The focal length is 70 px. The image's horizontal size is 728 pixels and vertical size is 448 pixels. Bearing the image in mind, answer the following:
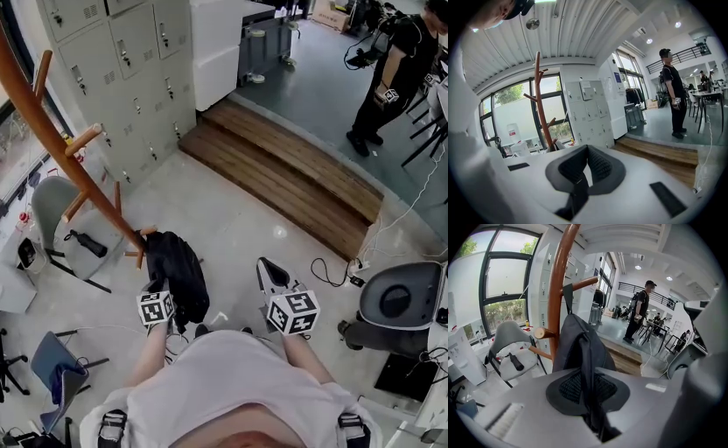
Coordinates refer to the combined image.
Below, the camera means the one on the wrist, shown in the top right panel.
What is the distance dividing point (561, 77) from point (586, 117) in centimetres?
129.6

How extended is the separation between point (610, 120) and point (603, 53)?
193.2 cm

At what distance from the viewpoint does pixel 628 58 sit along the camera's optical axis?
11.883 feet

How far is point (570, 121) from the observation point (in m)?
1.975

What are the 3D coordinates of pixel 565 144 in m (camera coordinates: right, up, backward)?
(-0.657, -0.922, -1.707)

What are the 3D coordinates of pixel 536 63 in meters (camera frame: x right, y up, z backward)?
(-0.373, 0.352, -0.328)

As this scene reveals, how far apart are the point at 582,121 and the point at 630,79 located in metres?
3.894

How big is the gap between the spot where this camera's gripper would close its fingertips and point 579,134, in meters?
1.269

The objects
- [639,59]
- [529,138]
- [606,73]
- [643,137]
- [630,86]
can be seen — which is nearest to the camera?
[643,137]

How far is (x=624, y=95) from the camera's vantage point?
2504mm

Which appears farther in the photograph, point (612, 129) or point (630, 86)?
point (630, 86)

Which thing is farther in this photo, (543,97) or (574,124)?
(543,97)

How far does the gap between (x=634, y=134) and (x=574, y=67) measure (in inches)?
102.29

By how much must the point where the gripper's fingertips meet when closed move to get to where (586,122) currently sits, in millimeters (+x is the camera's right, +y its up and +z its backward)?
(-28, -150, -1260)

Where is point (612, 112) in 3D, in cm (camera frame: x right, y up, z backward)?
(59.0, 1.0, -158.6)

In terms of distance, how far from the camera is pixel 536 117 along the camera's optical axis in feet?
5.078

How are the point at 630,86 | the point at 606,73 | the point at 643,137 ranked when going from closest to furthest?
the point at 643,137 → the point at 606,73 → the point at 630,86

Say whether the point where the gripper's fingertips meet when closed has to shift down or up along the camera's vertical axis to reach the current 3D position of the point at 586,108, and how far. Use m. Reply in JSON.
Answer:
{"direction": "up", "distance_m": 0.144}

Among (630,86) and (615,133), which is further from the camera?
(630,86)

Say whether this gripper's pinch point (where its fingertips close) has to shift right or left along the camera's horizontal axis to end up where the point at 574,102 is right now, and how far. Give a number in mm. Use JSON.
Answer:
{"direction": "left", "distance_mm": 270}

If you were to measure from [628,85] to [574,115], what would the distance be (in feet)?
11.542

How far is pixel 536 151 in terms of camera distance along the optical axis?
4.635 ft

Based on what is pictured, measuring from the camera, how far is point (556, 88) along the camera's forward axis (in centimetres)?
180.3

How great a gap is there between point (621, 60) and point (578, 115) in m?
4.404

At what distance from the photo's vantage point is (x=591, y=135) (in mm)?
1402

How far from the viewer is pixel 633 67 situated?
12.071 feet

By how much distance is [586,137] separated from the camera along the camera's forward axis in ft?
4.454
